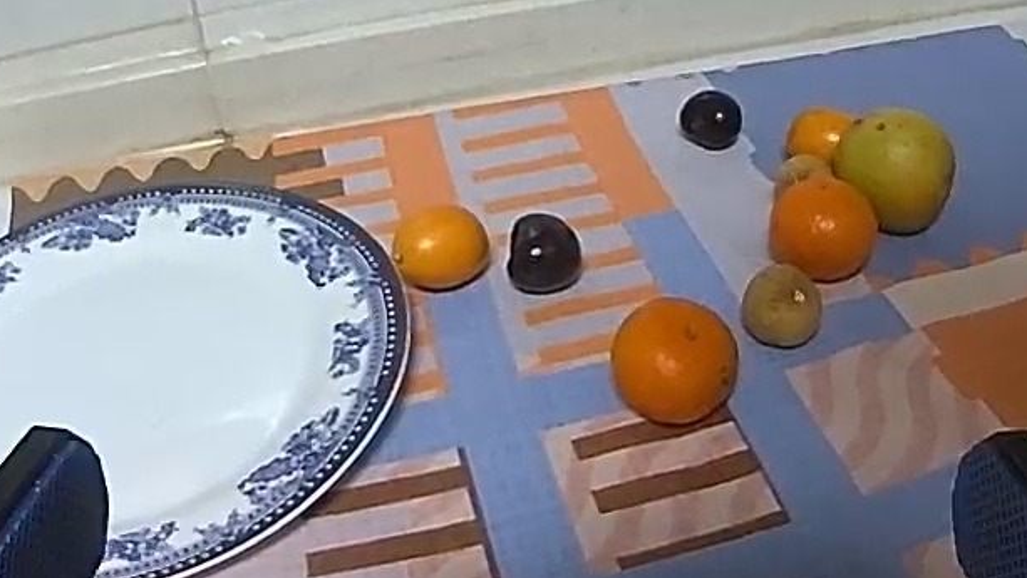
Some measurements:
Prompt: need width of the orange seen at (676, 356)
[cm]
Response: 3.9 cm.

Prompt: between the orange seen at (676, 356) and the blue-and-white plate seen at (220, 340) which is further from camera
Response: The blue-and-white plate.

